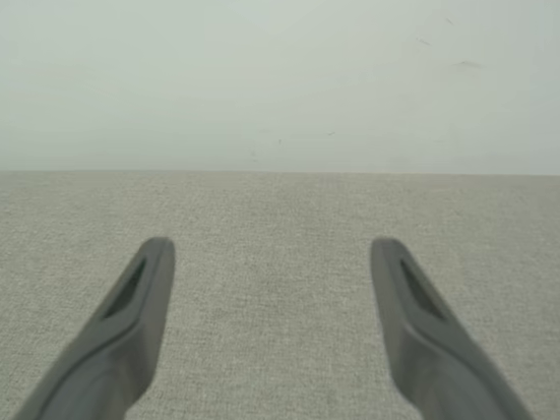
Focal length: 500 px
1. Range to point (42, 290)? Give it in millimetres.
359 millimetres
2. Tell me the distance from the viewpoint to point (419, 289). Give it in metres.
0.095 metres
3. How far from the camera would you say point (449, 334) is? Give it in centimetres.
8.3 centimetres
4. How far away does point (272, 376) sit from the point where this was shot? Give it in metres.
0.286 metres
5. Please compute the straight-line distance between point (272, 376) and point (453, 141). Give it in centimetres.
48.6 centimetres
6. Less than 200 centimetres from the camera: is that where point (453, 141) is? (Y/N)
Y
